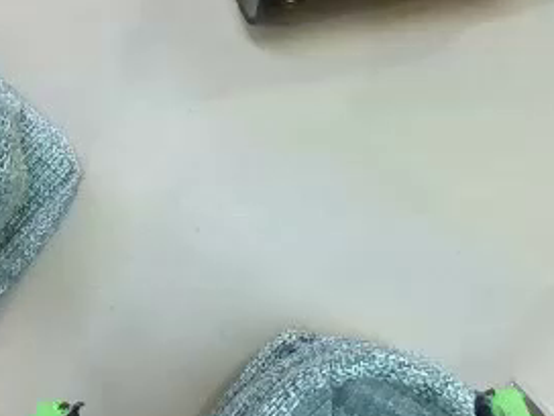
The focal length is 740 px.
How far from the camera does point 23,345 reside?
25.0 centimetres

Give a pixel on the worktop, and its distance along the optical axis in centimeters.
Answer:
(225, 166), 27.2 centimeters

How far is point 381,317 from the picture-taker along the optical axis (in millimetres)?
273

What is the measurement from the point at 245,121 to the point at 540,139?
125 millimetres

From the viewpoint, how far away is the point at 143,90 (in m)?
0.271

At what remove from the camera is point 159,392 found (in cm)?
25.6

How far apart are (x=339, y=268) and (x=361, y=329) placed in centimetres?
2.5

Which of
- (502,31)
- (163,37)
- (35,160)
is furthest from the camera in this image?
(502,31)

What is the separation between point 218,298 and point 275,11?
0.106 metres

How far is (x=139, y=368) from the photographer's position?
0.841 ft

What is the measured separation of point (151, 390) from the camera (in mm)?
256

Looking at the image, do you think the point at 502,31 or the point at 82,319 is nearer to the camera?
the point at 82,319

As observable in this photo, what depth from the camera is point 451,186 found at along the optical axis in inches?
11.24

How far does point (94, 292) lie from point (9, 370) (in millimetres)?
43

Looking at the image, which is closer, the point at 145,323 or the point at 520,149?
the point at 145,323

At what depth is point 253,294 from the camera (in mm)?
267

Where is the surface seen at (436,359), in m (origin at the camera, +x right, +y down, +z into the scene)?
(0.062, 0.058, 0.274)

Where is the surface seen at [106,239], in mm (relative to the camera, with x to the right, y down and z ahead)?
(-62, 11, 261)
